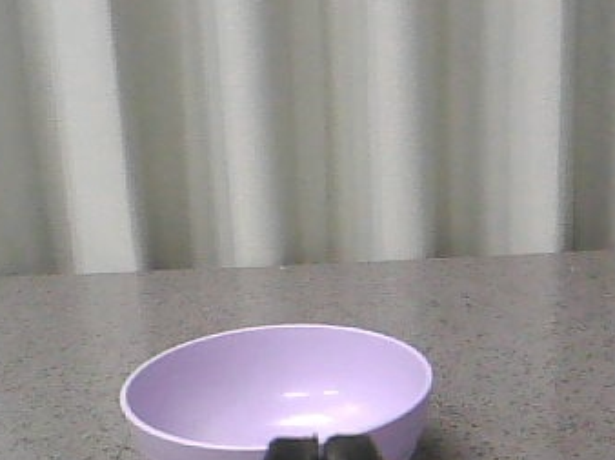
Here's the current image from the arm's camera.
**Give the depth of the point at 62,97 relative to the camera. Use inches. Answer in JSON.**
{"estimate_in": 30.5}

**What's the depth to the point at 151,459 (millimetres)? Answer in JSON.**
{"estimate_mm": 351}

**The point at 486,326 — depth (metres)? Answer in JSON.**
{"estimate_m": 0.595}

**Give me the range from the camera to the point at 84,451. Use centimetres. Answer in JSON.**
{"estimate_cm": 45.1}

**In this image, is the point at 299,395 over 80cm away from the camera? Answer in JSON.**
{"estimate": false}

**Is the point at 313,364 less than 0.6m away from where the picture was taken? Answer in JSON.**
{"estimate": true}

